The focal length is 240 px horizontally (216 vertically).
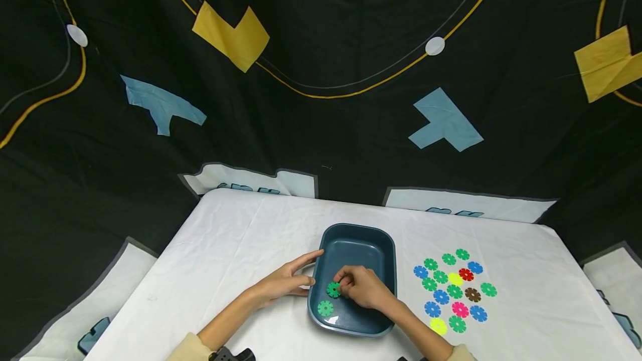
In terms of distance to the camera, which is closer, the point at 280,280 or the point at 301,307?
the point at 280,280

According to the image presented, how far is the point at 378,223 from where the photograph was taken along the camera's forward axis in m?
0.671

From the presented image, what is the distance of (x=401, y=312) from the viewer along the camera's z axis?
15.88 inches

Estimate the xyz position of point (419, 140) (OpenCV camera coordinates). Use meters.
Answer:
(0.190, -0.092, 0.508)

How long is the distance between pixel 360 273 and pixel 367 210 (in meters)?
0.264

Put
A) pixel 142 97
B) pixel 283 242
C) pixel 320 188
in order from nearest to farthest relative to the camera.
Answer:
pixel 142 97, pixel 283 242, pixel 320 188

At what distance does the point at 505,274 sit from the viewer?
0.564 m

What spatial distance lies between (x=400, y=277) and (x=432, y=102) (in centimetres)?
42.4

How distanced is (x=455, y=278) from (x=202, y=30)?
72.5 cm

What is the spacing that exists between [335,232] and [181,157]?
0.411m

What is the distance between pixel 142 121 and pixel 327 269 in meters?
0.499

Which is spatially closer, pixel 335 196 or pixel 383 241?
pixel 383 241

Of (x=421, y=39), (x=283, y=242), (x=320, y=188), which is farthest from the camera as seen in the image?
(x=320, y=188)

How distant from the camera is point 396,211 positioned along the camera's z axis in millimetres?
707

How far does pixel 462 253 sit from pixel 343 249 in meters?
0.295

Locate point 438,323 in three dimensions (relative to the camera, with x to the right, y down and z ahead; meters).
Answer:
(0.219, 0.319, 0.484)

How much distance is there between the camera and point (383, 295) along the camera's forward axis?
42.6 cm

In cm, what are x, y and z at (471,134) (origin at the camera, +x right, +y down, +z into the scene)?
(28.6, -10.2, 48.6)

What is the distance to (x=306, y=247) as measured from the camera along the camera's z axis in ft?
1.975

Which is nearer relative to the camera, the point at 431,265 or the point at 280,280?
the point at 280,280

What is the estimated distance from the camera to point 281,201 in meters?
0.710

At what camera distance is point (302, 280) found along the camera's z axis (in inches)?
17.54

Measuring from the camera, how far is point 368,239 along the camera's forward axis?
1.863ft
